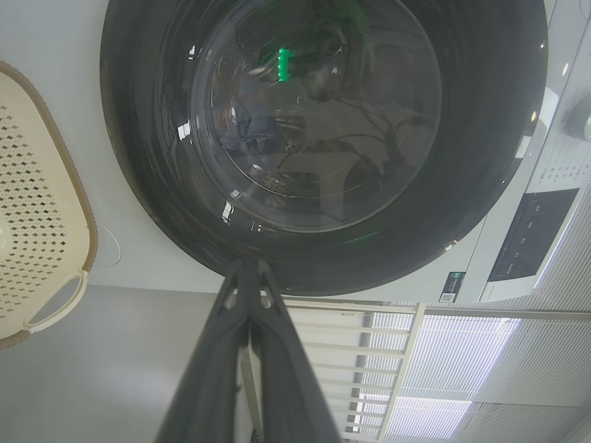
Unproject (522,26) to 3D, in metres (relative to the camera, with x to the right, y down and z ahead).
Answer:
(0.198, -0.171, 0.272)

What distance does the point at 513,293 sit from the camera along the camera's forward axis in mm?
503

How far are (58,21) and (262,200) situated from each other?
327mm

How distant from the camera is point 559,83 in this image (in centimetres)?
33.5

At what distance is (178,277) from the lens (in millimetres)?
507

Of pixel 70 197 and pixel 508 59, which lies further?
pixel 70 197

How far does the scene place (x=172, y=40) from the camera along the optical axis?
293mm

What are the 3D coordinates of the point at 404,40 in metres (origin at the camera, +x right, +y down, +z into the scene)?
(0.111, -0.184, 0.312)

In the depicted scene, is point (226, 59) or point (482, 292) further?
point (482, 292)

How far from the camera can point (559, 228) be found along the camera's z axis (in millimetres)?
439

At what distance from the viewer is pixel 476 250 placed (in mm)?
449

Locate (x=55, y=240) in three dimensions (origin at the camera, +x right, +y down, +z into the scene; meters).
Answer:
(-0.355, 0.030, 0.403)

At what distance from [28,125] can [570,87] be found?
62.4 cm

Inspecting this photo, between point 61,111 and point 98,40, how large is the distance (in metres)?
0.114

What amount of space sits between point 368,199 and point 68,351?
0.588 m

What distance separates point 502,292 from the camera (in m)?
0.498

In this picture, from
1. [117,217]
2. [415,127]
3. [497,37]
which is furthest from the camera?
[117,217]

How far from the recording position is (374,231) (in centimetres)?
40.6

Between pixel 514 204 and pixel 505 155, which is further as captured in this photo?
pixel 514 204

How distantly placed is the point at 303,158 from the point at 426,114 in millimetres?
145

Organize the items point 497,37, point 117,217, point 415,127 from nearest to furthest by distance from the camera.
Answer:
point 497,37 < point 415,127 < point 117,217

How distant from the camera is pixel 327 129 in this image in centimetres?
37.3

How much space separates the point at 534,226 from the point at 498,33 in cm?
26.9
